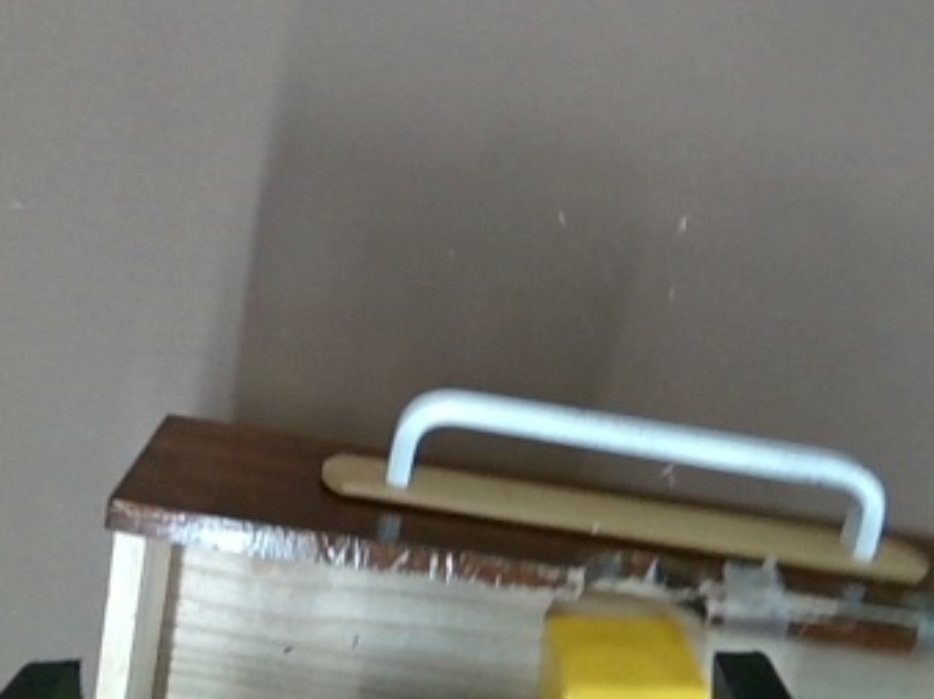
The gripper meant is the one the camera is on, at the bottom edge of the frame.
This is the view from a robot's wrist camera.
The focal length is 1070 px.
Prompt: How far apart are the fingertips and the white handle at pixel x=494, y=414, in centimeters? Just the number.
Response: 17.7

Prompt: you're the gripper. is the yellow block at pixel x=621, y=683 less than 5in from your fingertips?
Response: no

